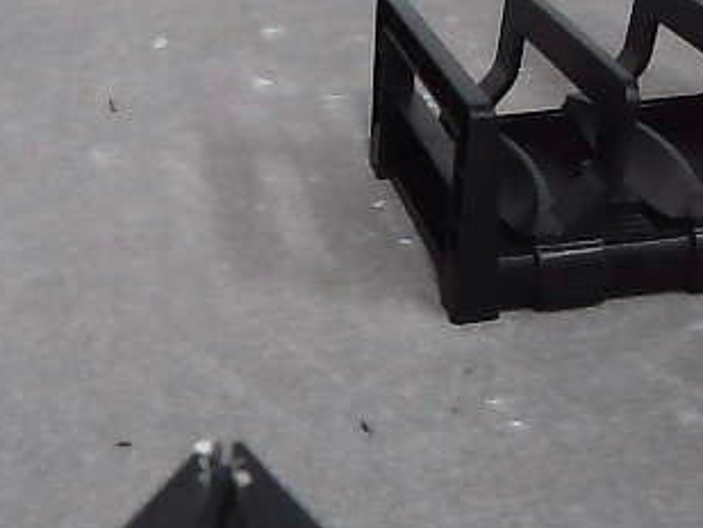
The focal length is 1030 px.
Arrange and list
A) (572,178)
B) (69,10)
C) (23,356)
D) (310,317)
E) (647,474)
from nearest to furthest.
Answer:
(647,474) < (23,356) < (310,317) < (572,178) < (69,10)

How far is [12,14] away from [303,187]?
28.7 cm

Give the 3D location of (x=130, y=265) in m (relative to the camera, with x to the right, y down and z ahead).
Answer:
(-0.084, 0.000, 0.388)

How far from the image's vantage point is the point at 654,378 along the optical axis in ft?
1.116

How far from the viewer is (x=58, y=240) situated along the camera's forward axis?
1.317 feet

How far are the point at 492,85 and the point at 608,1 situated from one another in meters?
0.232

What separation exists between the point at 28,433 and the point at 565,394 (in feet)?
0.546

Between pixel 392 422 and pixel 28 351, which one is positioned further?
pixel 28 351

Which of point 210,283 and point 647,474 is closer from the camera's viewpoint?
point 647,474

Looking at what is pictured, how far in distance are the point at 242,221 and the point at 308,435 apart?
0.130m

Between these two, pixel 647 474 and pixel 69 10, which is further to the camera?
pixel 69 10

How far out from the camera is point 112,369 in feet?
1.096

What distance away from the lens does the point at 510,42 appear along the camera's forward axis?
1.401 feet

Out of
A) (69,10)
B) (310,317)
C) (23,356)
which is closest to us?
(23,356)

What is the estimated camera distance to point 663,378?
0.340 m

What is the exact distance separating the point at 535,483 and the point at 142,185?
0.223 meters

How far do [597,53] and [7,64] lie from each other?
0.336m

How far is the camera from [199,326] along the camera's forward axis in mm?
355

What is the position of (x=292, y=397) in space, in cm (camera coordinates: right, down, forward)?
(-1.9, 4.2, 32.7)

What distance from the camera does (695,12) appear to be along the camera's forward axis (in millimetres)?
404

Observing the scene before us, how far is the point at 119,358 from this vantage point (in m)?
0.339

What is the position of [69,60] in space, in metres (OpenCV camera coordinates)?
(-0.156, -0.113, 0.560)

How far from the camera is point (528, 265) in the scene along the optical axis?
36.2 centimetres
